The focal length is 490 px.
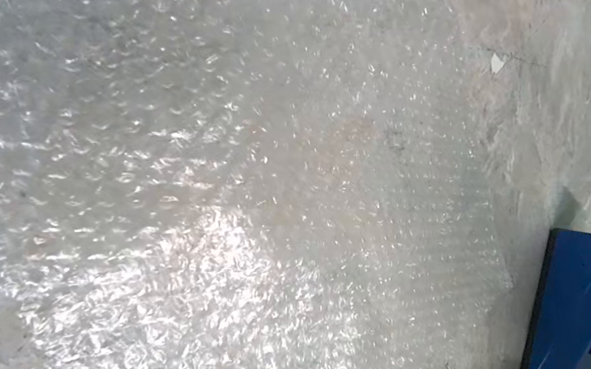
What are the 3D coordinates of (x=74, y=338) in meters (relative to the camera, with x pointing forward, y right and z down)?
(0.197, -0.081, 0.054)

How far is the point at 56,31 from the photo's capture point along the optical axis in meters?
0.183

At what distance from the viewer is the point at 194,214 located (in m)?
0.221

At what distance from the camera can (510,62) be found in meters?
0.381

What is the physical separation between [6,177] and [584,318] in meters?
0.450

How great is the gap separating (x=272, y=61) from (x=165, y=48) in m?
0.052

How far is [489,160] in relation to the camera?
373 mm

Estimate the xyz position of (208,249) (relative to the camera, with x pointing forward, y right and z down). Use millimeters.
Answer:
(227, -37, 27)

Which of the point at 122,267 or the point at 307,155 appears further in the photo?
the point at 307,155

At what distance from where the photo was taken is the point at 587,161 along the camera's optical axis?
0.505 metres

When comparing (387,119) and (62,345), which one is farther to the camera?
(387,119)

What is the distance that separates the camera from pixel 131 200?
0.203m

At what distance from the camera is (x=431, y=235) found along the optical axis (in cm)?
33.3

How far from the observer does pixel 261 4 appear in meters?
0.232

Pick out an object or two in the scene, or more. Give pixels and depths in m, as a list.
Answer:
- bubble wrap (197,265): 0.225 m

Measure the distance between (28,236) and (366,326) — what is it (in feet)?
0.621

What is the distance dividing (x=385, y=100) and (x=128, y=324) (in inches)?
6.99

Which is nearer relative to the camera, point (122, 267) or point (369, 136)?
point (122, 267)
